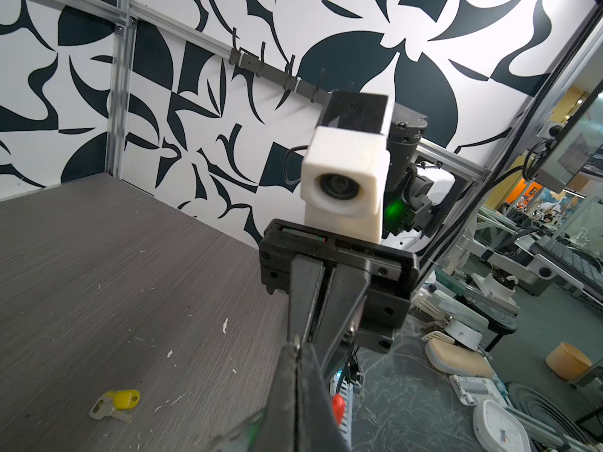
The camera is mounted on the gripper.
> Say the depth of the spot at (481,374).
a. 22.4 cm
b. 66.6 cm
c. 13.0 cm
d. 38.7 cm
b. 66.6 cm
> In this image, which is closer: the spot at (8,25) or the spot at (90,353)?
a. the spot at (8,25)
b. the spot at (90,353)
b. the spot at (90,353)
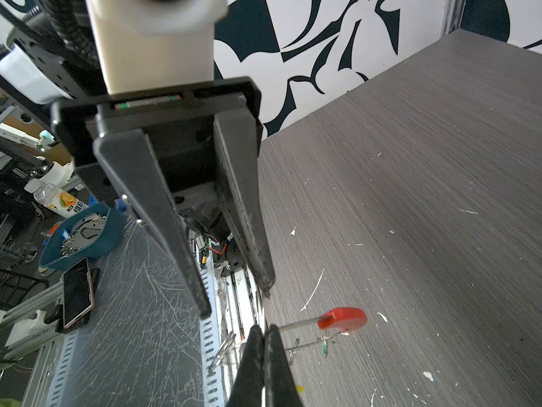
> Say the depth of the spot at (418,331).
a. 15.8 cm
b. 31.7 cm
b. 31.7 cm
> In this image, which is closer: the spot at (435,326) or the spot at (202,251)?
a. the spot at (202,251)
b. the spot at (435,326)
b. the spot at (435,326)
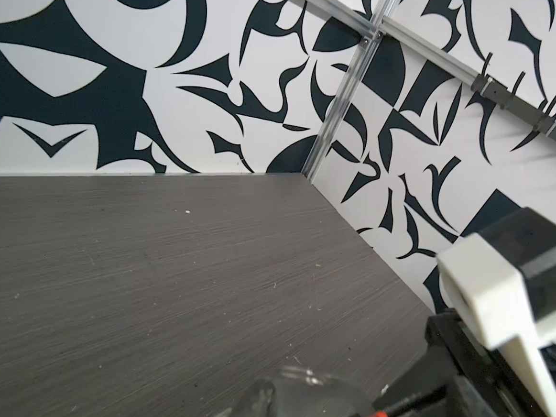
> Say the depth of the spot at (529,367).
a. 11.0 cm
b. 16.5 cm
a. 11.0 cm
> In this image, which is closer: the spot at (41,187) or the spot at (325,10)?
a. the spot at (325,10)
b. the spot at (41,187)
b. the spot at (41,187)
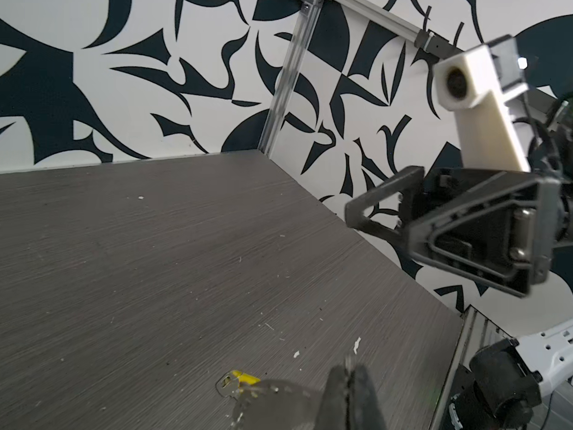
> Say the depth of the spot at (244,287).
a. 53.5 cm
b. 92.0 cm
c. 18.1 cm
d. 31.1 cm
a. 53.5 cm
> In this image, which is closer: the spot at (404,317) or the spot at (264,68)?
a. the spot at (404,317)
b. the spot at (264,68)
a. the spot at (404,317)
